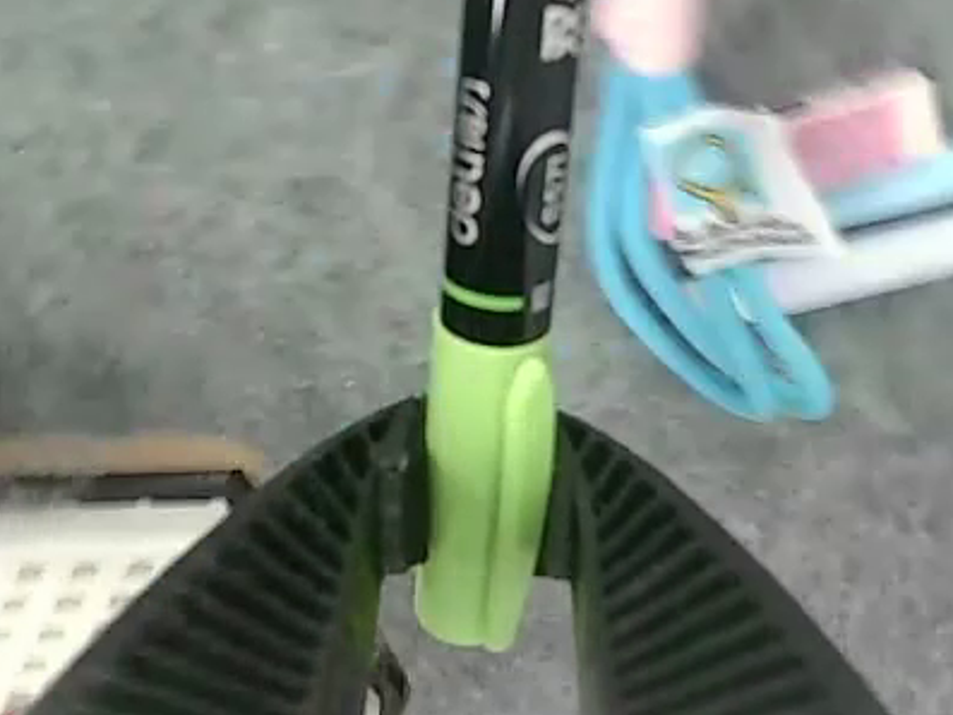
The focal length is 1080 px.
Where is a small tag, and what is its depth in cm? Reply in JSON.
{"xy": [738, 202], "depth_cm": 20.7}
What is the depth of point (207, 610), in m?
0.09
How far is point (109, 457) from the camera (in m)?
0.23
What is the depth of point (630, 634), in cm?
9.6
